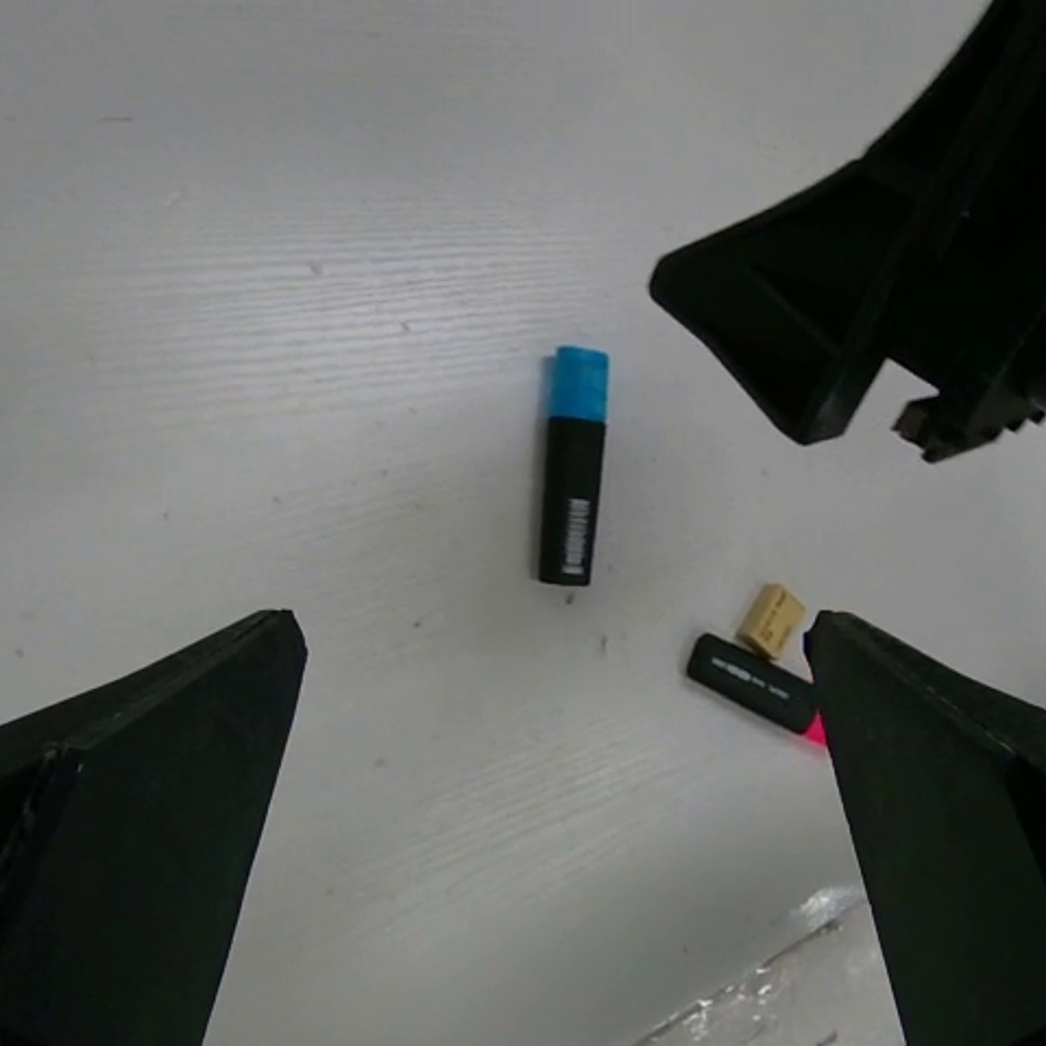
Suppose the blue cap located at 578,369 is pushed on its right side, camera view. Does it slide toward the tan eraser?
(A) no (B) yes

A

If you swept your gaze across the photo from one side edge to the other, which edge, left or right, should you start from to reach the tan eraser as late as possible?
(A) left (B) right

A

